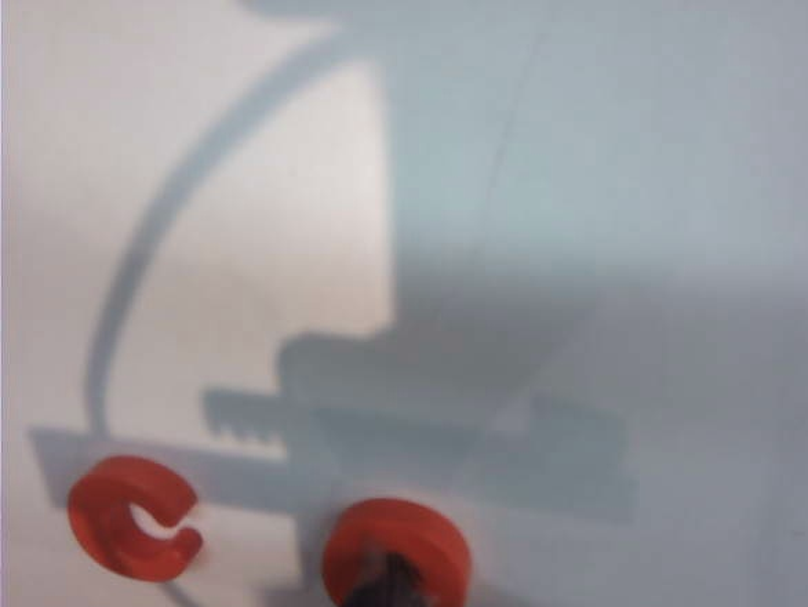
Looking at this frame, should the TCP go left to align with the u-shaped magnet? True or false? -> true
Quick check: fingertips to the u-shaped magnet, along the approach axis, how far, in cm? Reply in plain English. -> Along the tool axis, the u-shaped magnet sits beyond the tool tip by 0.7 cm.
